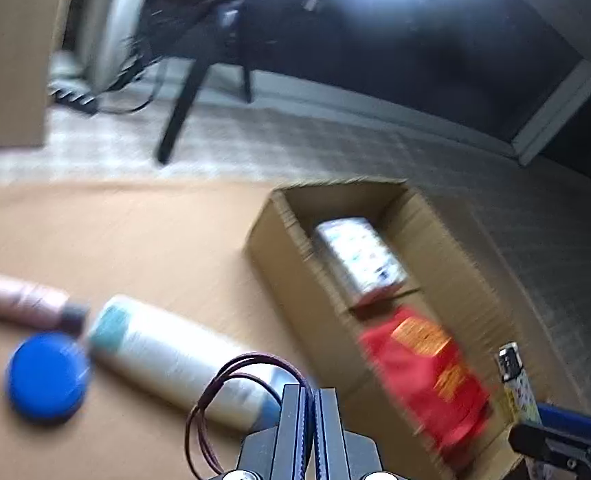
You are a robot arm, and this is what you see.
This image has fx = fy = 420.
Estimate the distance between the camera and the spot at (179, 178).
[A] 77 cm
[B] 161 cm
[C] 36 cm
[D] 339 cm
-> C
Let me know the depth of the spot at (234, 7).
[A] 156 cm
[B] 34 cm
[C] 94 cm
[D] 57 cm
-> B
Estimate how far from the lens the spot at (559, 374) is.
[A] 28 cm
[B] 42 cm
[C] 62 cm
-> B
Compute the depth of the spot at (66, 410) in camera coordinates.
[A] 28 cm
[B] 19 cm
-> B
Estimate how far from the lens the spot at (237, 9) is.
[A] 34 cm
[B] 51 cm
-> A
